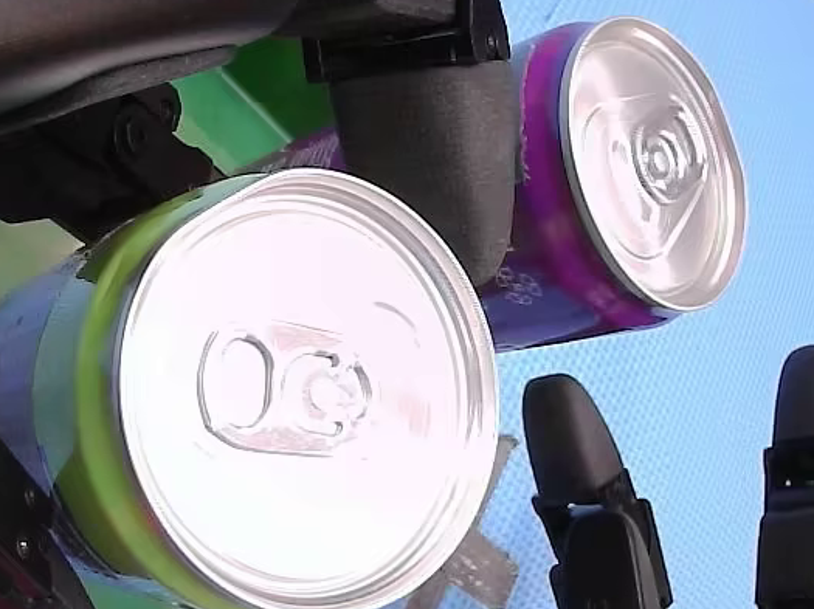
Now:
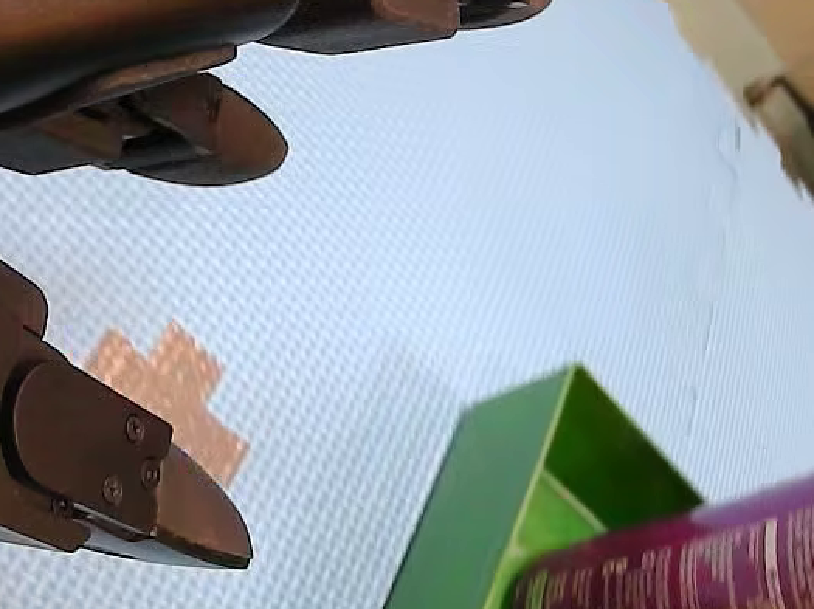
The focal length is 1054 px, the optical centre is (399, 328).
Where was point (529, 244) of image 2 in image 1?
out of view
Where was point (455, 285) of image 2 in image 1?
out of view
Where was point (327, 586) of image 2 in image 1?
out of view
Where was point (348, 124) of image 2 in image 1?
out of view
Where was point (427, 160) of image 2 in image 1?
out of view
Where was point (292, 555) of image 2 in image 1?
out of view
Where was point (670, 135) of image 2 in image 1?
out of view
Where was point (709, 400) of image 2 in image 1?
hidden
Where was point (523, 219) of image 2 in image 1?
out of view
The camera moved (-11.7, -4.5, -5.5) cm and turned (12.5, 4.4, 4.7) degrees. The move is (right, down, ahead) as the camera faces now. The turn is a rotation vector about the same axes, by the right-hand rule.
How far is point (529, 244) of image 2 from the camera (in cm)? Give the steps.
In image 1: out of view, so can't triangulate
Estimated depth: about 38.5 cm
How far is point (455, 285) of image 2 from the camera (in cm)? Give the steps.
In image 1: out of view, so can't triangulate
Estimated depth: about 34.7 cm
